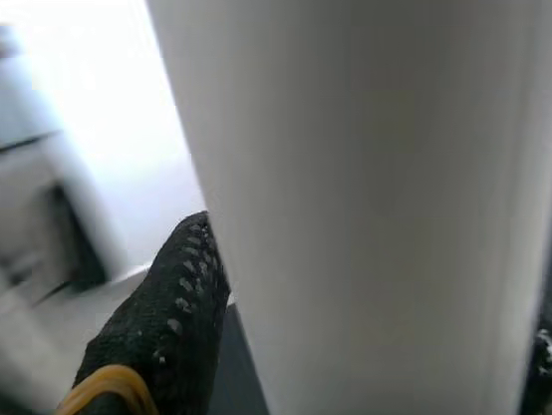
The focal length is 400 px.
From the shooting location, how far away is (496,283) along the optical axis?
50 millimetres

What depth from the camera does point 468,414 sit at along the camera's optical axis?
6.0 centimetres

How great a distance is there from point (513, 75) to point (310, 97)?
0.02 metres

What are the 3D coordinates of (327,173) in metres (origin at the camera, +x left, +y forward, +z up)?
(-0.006, 0.045, 0.004)

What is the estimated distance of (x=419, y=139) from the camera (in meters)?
0.04

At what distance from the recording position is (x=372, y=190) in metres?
0.04

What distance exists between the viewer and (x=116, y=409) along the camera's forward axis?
2.17 inches

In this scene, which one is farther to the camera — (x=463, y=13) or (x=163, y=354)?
(x=163, y=354)

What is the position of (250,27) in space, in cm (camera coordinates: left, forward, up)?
(0.2, 3.7, 1.7)

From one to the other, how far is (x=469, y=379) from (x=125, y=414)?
4.8 cm

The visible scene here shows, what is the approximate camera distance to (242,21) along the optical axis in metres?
0.04

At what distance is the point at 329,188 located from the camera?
4.7cm

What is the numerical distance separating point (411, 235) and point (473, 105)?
1.6 cm

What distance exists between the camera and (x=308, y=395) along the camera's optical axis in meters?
0.06

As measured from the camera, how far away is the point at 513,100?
4.0cm

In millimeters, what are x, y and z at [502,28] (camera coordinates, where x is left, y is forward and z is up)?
(-21, 36, 16)

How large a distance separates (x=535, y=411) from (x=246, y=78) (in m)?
0.06

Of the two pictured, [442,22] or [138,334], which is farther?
[138,334]
